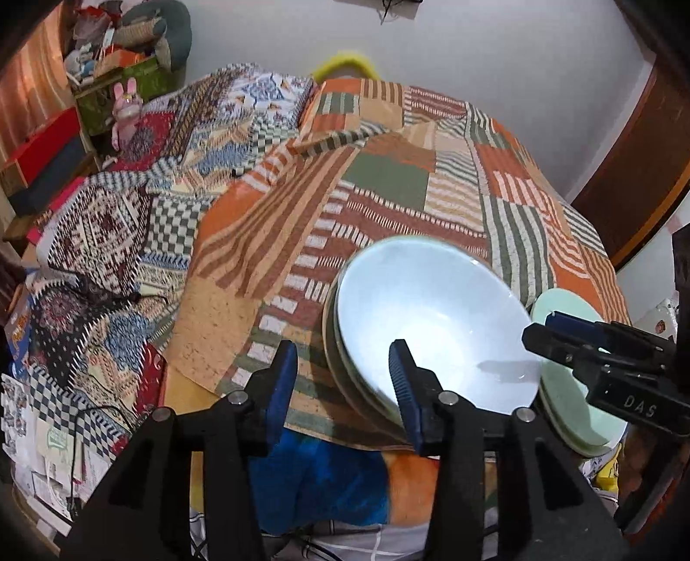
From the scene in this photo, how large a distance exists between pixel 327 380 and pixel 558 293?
261 millimetres

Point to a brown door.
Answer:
[640, 151]

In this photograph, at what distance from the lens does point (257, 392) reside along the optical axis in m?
0.081

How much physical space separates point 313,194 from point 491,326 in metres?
0.231

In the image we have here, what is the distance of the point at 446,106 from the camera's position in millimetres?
606

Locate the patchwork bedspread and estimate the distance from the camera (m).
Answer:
[388, 181], 0.327 m

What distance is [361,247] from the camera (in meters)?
0.255

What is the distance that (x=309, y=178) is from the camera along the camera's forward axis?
31.5cm

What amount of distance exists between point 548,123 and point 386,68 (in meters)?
1.201

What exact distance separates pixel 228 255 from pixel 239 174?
0.217m

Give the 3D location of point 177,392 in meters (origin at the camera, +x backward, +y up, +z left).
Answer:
(-0.157, -0.083, 0.124)

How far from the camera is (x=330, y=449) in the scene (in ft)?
0.488

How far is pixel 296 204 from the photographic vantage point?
0.934ft

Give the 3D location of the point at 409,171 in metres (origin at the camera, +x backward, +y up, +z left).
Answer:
(-0.352, 0.156, -0.092)

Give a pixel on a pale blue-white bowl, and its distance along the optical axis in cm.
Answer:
(431, 320), 17.5 cm

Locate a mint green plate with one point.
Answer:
(575, 403)

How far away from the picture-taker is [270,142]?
0.445m

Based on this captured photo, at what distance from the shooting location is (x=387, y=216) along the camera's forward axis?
0.288 metres

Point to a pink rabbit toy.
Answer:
(127, 107)

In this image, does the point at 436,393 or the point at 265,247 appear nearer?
the point at 436,393

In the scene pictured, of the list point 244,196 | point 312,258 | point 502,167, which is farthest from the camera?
point 502,167

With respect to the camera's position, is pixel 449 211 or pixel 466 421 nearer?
pixel 466 421
